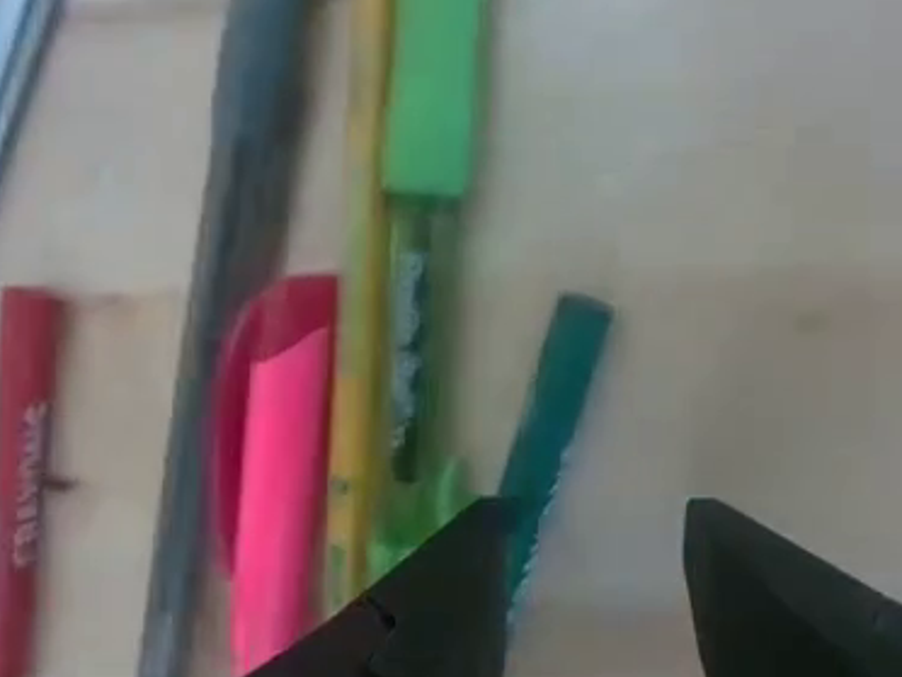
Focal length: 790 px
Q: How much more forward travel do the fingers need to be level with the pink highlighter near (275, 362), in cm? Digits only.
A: 1.7
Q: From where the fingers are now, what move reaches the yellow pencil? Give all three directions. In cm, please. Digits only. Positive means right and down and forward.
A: [-3.6, -0.3, +1.3]
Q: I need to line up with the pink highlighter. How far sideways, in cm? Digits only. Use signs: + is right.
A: -4.8
